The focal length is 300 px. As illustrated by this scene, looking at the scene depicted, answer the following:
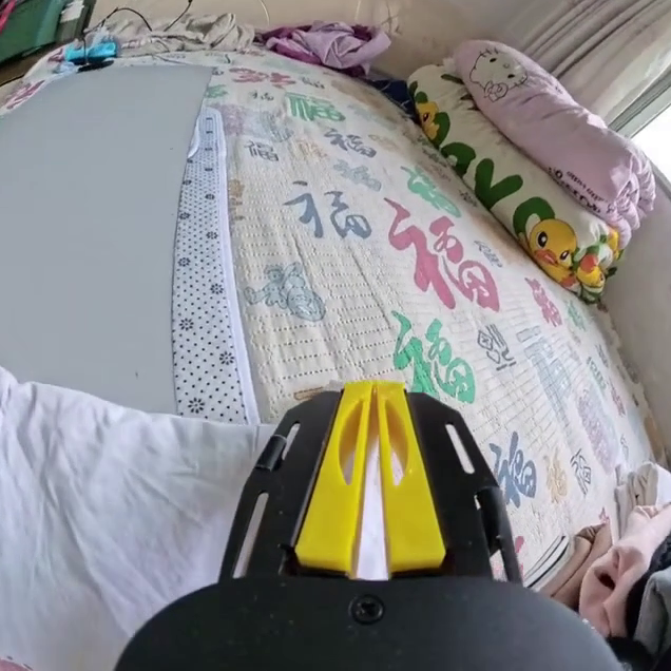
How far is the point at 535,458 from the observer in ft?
1.008

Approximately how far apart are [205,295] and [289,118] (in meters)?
0.519

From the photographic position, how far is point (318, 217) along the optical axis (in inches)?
14.89

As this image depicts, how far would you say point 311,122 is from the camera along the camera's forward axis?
57.4 cm

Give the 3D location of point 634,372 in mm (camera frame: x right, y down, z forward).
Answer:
(1259, 112, 831)

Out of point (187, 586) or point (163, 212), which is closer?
point (187, 586)

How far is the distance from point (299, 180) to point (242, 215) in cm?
13.7

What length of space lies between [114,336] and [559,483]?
0.540 meters

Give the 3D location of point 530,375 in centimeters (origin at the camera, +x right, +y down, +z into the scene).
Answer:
(30.5, 5.6, 39.7)

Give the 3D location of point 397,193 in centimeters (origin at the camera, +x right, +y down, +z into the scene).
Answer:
(10.8, -27.0, 52.0)

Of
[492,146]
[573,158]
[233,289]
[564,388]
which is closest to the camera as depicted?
[233,289]

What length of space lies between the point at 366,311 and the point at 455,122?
941 mm

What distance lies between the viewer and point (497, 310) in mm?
450

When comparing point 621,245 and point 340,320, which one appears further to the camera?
point 621,245

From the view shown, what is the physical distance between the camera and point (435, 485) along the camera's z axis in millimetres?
69

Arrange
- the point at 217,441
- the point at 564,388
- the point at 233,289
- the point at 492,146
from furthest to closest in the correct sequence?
1. the point at 492,146
2. the point at 564,388
3. the point at 233,289
4. the point at 217,441

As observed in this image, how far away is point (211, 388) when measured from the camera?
0.211m

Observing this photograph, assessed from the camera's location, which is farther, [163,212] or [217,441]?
[163,212]

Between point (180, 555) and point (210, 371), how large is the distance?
0.131 m

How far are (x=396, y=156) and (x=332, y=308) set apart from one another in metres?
0.547

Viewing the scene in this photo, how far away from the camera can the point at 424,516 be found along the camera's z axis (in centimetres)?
6.1

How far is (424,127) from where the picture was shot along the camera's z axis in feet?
2.965

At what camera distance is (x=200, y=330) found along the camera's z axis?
0.763ft
